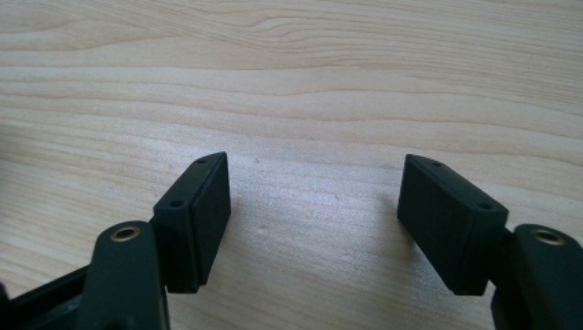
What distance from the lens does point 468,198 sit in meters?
0.067

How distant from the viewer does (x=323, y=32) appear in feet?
0.506

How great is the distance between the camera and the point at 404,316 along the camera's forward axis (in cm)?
9.1

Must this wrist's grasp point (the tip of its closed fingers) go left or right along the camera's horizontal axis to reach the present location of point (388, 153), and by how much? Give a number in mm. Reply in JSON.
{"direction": "right", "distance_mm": 30}

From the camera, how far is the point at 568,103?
13.4 centimetres

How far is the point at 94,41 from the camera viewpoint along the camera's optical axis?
0.490 ft

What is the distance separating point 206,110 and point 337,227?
73mm

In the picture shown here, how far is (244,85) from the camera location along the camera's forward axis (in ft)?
0.446

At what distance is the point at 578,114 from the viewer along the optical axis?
5.17 inches

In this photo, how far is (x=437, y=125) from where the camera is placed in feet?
0.417

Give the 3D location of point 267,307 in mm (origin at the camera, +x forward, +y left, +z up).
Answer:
(92, 7, -44)

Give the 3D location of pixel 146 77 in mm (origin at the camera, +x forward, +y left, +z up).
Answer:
(138, 67, 40)

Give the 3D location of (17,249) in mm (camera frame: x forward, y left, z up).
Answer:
(99, 92, -28)

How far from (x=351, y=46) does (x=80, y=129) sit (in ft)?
0.423

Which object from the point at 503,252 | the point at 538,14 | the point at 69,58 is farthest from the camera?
the point at 538,14

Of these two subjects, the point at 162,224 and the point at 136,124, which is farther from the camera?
the point at 136,124

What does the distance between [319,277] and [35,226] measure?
0.327ft

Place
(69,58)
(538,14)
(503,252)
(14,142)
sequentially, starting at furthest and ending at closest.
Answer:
1. (538,14)
2. (69,58)
3. (14,142)
4. (503,252)

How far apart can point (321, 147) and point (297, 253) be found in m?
0.043

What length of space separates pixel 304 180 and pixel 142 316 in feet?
0.251

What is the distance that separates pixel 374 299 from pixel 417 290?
1.4 centimetres

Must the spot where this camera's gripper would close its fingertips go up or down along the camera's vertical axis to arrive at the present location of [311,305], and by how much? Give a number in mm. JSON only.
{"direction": "down", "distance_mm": 37}

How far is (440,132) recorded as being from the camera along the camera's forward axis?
4.93 inches

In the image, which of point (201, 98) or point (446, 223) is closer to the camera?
point (446, 223)

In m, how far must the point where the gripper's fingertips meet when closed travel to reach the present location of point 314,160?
0.010

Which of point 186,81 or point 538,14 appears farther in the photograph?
point 538,14

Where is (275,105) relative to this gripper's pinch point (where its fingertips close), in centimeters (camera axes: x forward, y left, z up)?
(1.8, 1.6, 3.3)
